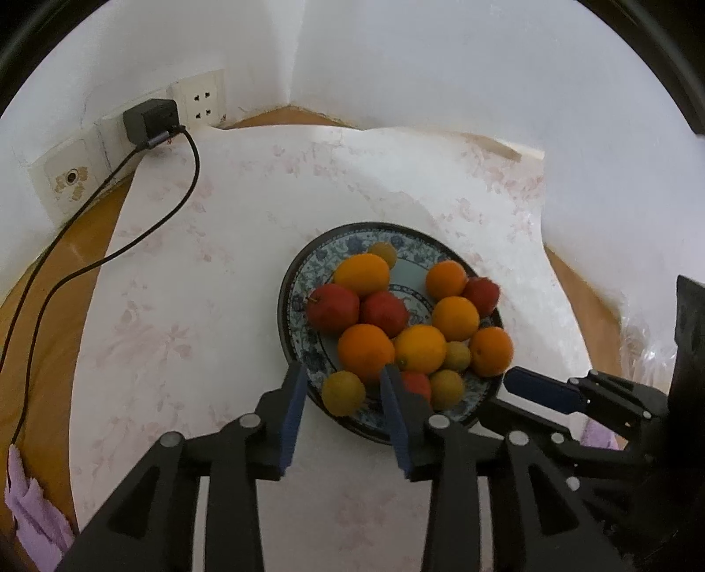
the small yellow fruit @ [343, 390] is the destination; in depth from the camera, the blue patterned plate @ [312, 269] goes closer
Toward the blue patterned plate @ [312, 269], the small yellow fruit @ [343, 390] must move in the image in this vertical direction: up.
